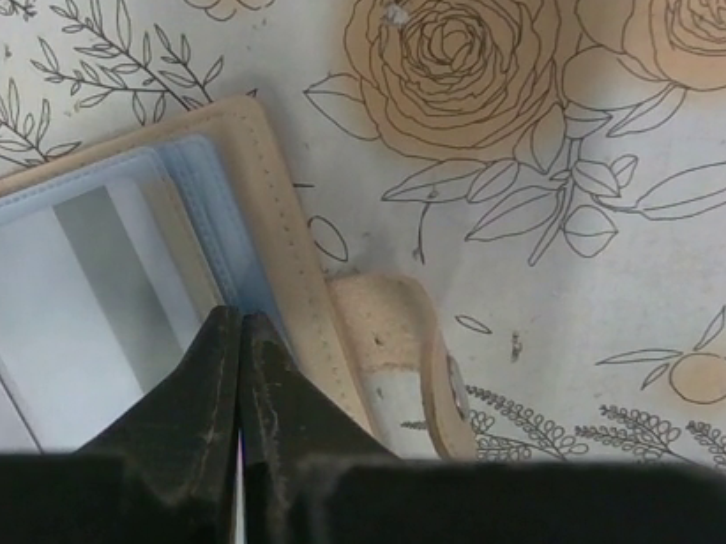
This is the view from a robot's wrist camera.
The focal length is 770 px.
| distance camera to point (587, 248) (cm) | 14.8 |
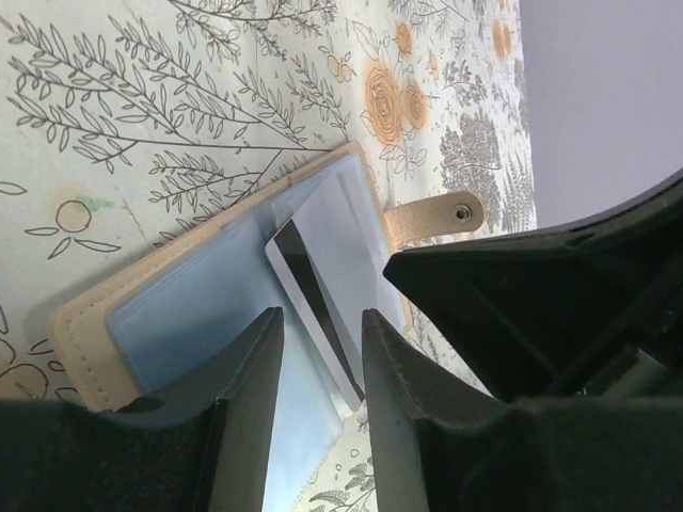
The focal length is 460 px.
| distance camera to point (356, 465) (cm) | 20.7 |
